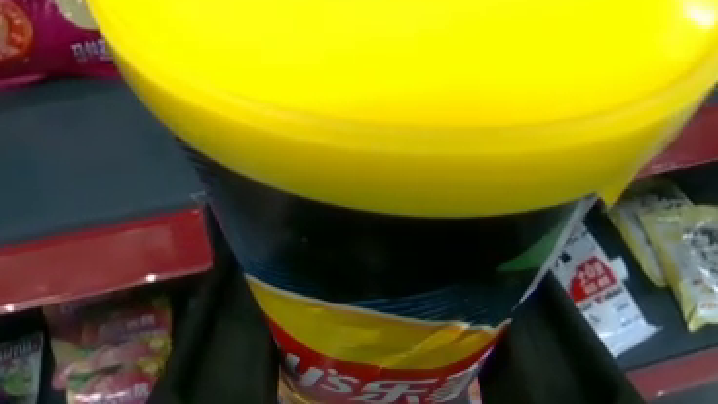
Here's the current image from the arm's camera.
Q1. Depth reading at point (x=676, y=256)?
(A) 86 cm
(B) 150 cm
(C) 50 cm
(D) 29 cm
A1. (A)

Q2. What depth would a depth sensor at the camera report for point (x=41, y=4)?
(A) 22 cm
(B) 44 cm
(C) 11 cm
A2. (B)

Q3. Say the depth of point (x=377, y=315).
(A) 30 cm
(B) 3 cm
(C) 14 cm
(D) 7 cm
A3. (D)

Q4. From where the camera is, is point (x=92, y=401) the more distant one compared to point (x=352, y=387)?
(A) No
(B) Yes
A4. (B)

